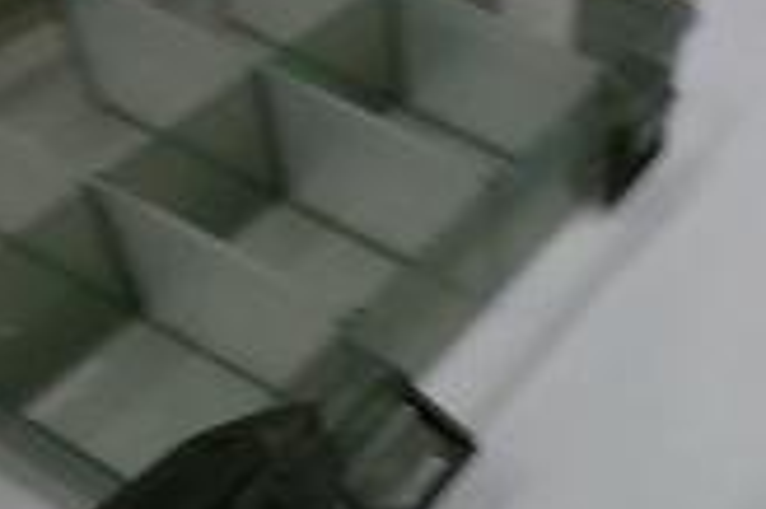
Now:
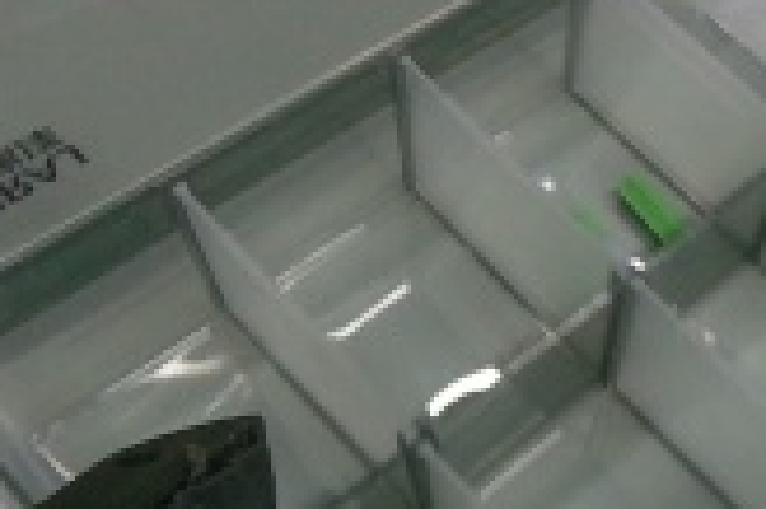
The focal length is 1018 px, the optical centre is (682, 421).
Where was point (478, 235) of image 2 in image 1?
[156, 112]
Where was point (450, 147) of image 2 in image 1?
[107, 27]
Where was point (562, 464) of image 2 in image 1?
[259, 260]
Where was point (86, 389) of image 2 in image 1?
out of view
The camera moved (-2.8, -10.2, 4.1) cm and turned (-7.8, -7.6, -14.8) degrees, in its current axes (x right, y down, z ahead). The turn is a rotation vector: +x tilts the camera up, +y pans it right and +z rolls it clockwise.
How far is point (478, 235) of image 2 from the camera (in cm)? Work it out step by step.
Same point in image 1: (156, 112)
Lens distortion: small
Without the rotation = (156, 112) rotated by (7.8, 7.6, 14.8) degrees = (403, -135)
Disparity in y = -135 - 235 = -370 px
Pixels from centre = -135 - 421 = -556 px
Depth = (focal length * move down - pixels from centre * move ahead) / disparity = (1018 * (-10.2) - (-556) * 4.1) / (-370) = (-10383.6 - (-2279.6)) / (-370) = -8104 / (-370) = 21.9 cm
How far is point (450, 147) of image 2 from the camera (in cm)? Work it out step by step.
Same point in image 1: (107, 27)
Lens distortion: small
Without the rotation = (107, 27) rotated by (7.8, 7.6, 14.8) degrees = (374, -235)
Disparity in y = -235 - 147 = -382 px
Pixels from centre = -235 - 421 = -656 px
Depth = (focal length * move down - pixels from centre * move ahead) / disparity = (1018 * (-10.2) - (-656) * 4.1) / (-382) = (-10383.6 - (-2689.6)) / (-382) = -7694 / (-382) = 20.1 cm
